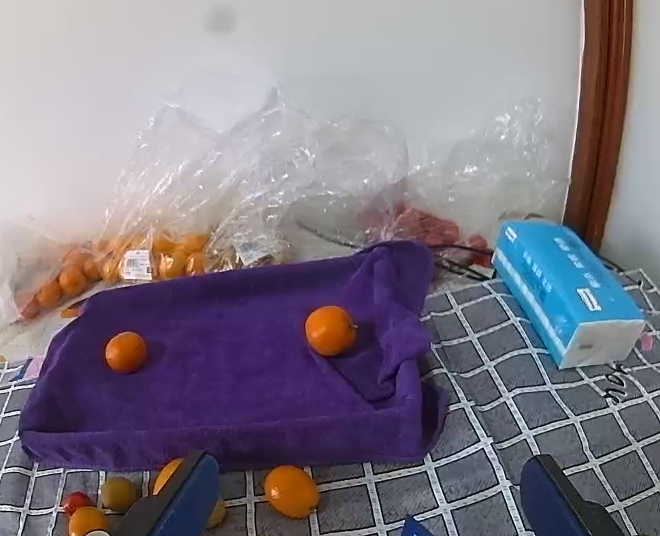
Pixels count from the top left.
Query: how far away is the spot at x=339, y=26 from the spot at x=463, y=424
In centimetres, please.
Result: 46.7 cm
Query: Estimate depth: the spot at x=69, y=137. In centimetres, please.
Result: 49.6 cm
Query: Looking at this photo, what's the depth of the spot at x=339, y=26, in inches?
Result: 18.3 in
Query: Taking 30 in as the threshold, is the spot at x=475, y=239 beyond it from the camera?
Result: no
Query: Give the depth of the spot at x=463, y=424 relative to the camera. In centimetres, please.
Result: 27.0 cm
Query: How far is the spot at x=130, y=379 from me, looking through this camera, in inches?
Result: 13.8 in
